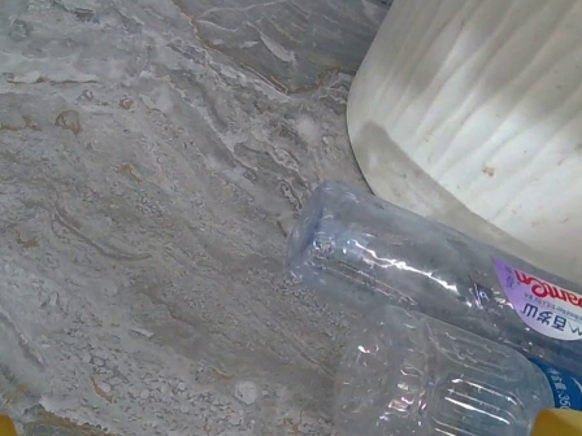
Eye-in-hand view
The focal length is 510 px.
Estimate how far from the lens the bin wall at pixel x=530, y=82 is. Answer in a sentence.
I'd say 21cm.
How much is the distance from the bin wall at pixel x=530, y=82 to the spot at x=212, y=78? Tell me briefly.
approx 18cm
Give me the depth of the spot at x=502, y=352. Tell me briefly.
22cm, roughly.
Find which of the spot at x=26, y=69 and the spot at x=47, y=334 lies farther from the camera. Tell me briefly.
The spot at x=26, y=69, I'd say.
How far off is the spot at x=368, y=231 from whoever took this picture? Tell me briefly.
24cm or so.
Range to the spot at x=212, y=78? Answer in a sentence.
The depth is 32cm.
